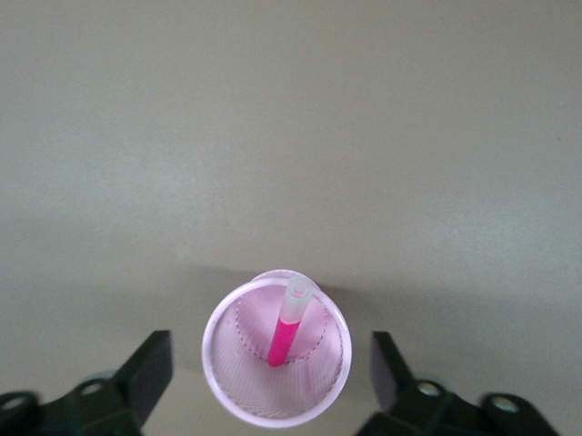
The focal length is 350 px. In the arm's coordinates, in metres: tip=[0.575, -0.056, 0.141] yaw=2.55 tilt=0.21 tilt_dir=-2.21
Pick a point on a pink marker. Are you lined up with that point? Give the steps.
Pink marker: at (284, 340)
Spot straight below the gripper: (277, 329)
Error right in the image ~ 0.004 m
Error up in the image ~ -0.009 m
Image right, in the arm's axes = (cos(yaw), sin(yaw)) = (cos(2.55), sin(2.55)) = (-0.830, 0.558)
Image up, in the arm's axes = (-sin(yaw), cos(yaw)) = (-0.558, -0.830)
Move = error right * image right + error up * image up = 0.004 * (-0.830, 0.558) + (-0.009) * (-0.558, -0.830) = (0.002, 0.010) m
New position = tip + move = (0.575, -0.056) + (0.002, 0.010) = (0.577, -0.046) m
Distance to move = sqrt(0.002**2 + 0.010**2) = 0.010 m
Lined up (within 0.02 m)? 0.010 < 0.02, so yes
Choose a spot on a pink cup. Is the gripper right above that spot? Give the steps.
Pink cup: at (227, 381)
Spot straight below the gripper: (277, 329)
Error right in the image ~ -0.033 m
Error up in the image ~ -0.033 m
Image right, in the arm's axes = (cos(yaw), sin(yaw)) = (cos(2.55), sin(2.55)) = (-0.830, 0.558)
Image up, in the arm's axes = (-sin(yaw), cos(yaw)) = (-0.558, -0.830)
Move = error right * image right + error up * image up = -0.033 * (-0.830, 0.558) + (-0.033) * (-0.558, -0.830) = (0.046, 0.009) m
New position = tip + move = (0.575, -0.056) + (0.046, 0.009) = (0.621, -0.047) m
Distance to move = sqrt(0.046**2 + 0.009**2) = 0.047 m
Lined up (within 0.02 m)? 0.047 >= 0.02, so no
